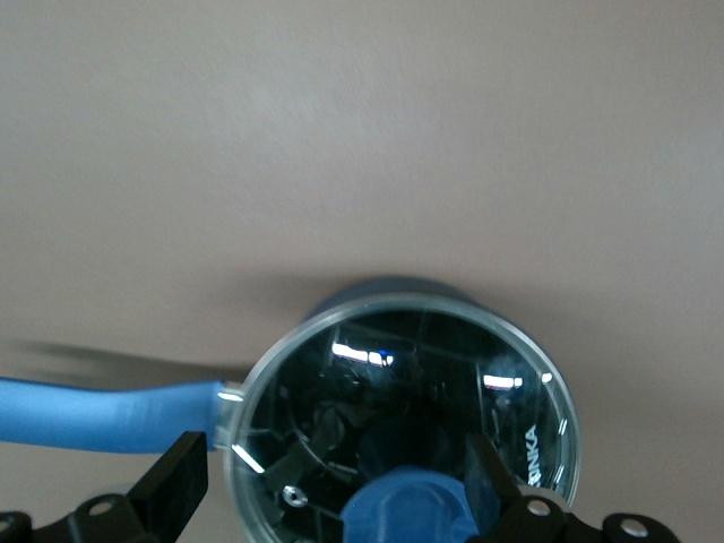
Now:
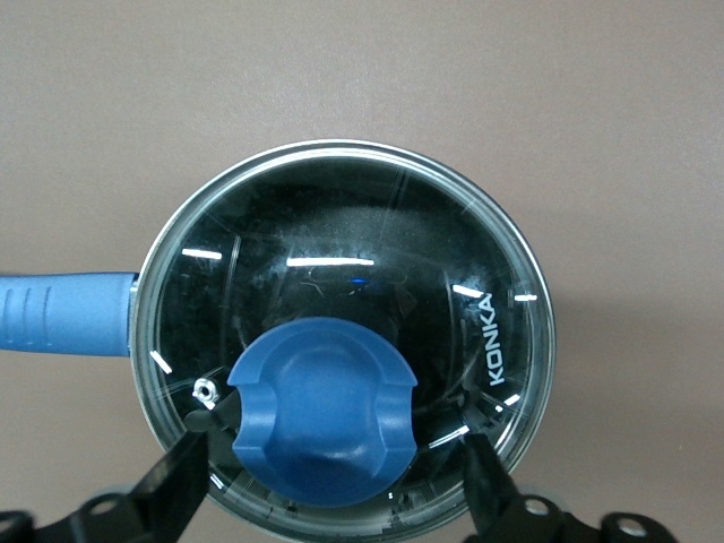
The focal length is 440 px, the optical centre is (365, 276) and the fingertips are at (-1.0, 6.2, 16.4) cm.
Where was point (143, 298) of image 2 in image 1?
[242, 417]
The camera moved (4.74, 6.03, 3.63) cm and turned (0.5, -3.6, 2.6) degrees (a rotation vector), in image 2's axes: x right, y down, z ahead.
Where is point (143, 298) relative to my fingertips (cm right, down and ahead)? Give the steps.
Match in image 1: (242, 417)
Lens distortion: small
Without the rotation = (242, 417) rotated by (-0.5, 3.6, -2.6) degrees = (277, 424)
Parallax in x = 277 - 143 = 134 px
Pixels from centre = 277 - 365 = -88 px
Depth = (focal length * move right - pixels from centre * move ahead) / parallax = (440 * 4.74 - (-88) * 3.63) / 134 = (2085.6 - (-319.44)) / 134 = 2405.04 / 134 = 17.9 cm
Right of the camera = (x - centre x) * depth / focal length = (143 - 365) * 17.9 / 440 = -9.0 cm
Down from the camera = (y - centre y) * depth / focal length = (298 - 276) * 17.9 / 440 = 0.9 cm
Offset = (right, down, depth) - fingertips = (-9.0, 0.9, 17.9) - (-1.0, 6.2, 16.4) = (-8.0, -5.3, 1.5) cm
Between the fingers? no
